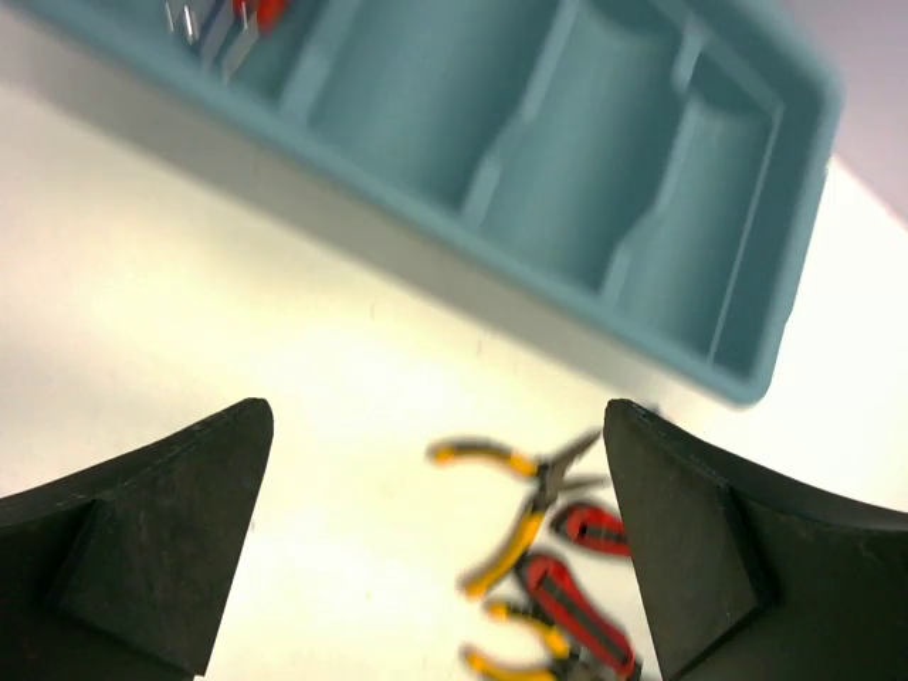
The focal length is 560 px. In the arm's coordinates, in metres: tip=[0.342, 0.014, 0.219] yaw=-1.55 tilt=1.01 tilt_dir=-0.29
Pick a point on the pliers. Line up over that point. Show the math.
Pliers: at (549, 471)
Where the gripper would land: (292, 391)
Gap right in the image ≈ 0.187 m
Gap up in the image ≈ -0.062 m
Image right, in the arm's axes = (cos(yaw), sin(yaw)) = (cos(-1.55), sin(-1.55)) = (0.021, -1.000)
Image up, in the arm's axes = (-sin(yaw), cos(yaw)) = (1.000, 0.021)
Move = gap right * image right + gap up * image up = 0.187 * (0.021, -1.000) + (-0.062) * (1.000, 0.021) = (-0.058, -0.188) m
Target = tip + move = (0.342, 0.014) + (-0.058, -0.188) = (0.284, -0.174) m
Distance to move = sqrt((-0.058)^2 + (-0.188)^2) = 0.197 m
Lined up before the move (within 0.02 m)? 0.197 >= 0.02, so no
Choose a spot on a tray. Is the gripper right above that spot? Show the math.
Tray: at (622, 155)
Where the gripper would land: (292, 391)
Gap right in the image ≈ 0.239 m
Gap up in the image ≈ 0.181 m
Image right, in the arm's axes = (cos(yaw), sin(yaw)) = (cos(-1.55), sin(-1.55)) = (0.021, -1.000)
Image up, in the arm's axes = (-sin(yaw), cos(yaw)) = (1.000, 0.021)
Move = gap right * image right + gap up * image up = 0.239 * (0.021, -1.000) + 0.181 * (1.000, 0.021) = (0.186, -0.235) m
Target = tip + move = (0.342, 0.014) + (0.186, -0.235) = (0.528, -0.221) m
Distance to move = sqrt(0.186^2 + (-0.235)^2) = 0.300 m
Lined up (within 0.02 m)? 0.300 >= 0.02, so no
